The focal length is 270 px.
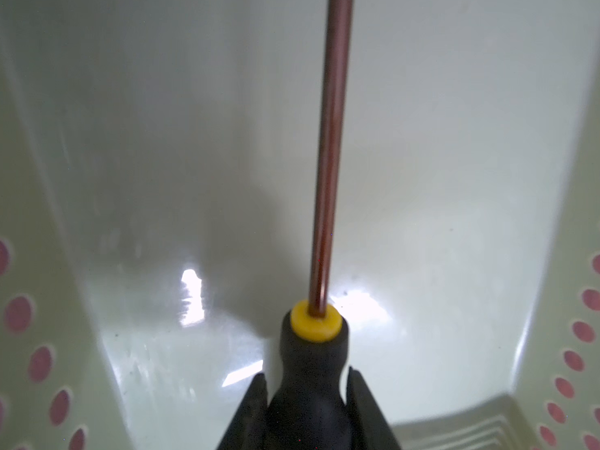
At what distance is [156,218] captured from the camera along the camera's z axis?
0.300 feet

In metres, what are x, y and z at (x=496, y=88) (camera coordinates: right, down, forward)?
(0.071, -0.046, 0.095)

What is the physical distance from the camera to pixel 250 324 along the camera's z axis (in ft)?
0.374

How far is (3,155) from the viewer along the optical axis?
76 mm

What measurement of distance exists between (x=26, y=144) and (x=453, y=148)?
13.5 centimetres

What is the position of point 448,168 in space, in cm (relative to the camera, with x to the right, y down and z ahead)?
(5.7, -2.0, 10.2)

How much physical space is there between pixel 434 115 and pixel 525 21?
42 millimetres

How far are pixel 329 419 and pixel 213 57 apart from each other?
0.096 meters

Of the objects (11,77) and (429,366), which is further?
(429,366)

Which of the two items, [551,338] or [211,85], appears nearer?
[211,85]

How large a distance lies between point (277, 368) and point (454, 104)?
123 mm

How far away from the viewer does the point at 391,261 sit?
111mm

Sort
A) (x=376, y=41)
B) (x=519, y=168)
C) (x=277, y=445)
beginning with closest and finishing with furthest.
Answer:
(x=277, y=445)
(x=376, y=41)
(x=519, y=168)

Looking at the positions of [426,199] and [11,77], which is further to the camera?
[426,199]

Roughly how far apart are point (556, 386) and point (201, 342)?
17.7 cm

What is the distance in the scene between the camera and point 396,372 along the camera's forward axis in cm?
13.1

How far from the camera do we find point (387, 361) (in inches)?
5.06

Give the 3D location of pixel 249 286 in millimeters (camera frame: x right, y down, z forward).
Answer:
(-19, 23, 108)

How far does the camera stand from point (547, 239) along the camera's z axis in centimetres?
12.1

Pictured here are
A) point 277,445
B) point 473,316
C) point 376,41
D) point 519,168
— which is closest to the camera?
point 277,445

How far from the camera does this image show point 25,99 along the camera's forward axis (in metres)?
0.075

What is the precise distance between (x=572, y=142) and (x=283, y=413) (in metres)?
0.145

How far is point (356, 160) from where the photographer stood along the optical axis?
0.312 feet
